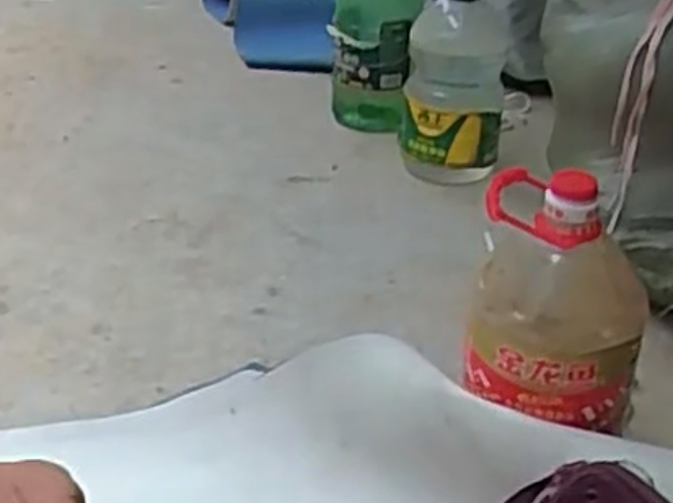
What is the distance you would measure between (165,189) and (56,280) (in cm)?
29.0

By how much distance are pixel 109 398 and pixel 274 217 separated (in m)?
0.46

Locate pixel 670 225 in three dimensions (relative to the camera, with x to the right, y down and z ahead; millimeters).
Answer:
(419, -33, 1282)

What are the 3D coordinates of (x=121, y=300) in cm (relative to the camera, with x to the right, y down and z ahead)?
(-28.1, 6.4, 133.0)

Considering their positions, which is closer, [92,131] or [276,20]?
[92,131]

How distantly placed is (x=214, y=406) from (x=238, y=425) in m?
0.04

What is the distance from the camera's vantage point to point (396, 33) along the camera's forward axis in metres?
1.74

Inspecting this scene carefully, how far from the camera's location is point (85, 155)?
1699 millimetres

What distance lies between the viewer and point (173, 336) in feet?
4.17

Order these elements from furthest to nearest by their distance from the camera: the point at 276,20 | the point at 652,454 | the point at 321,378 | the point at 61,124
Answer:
1. the point at 276,20
2. the point at 61,124
3. the point at 321,378
4. the point at 652,454

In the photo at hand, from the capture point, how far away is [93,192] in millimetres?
1578

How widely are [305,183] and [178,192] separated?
0.683ft

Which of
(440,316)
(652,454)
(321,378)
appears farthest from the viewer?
(440,316)

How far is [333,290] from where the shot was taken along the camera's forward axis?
1.35 m

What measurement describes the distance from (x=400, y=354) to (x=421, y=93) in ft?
2.47

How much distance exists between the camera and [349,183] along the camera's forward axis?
1.66 m

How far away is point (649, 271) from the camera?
1.29 meters

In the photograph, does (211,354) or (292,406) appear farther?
(211,354)

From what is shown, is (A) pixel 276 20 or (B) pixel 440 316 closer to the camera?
(B) pixel 440 316

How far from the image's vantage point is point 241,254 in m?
1.44

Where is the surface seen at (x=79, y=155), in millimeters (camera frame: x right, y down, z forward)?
(-436, -162, 1701)

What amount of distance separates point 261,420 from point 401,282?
400 mm

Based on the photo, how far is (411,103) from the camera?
170.0 cm
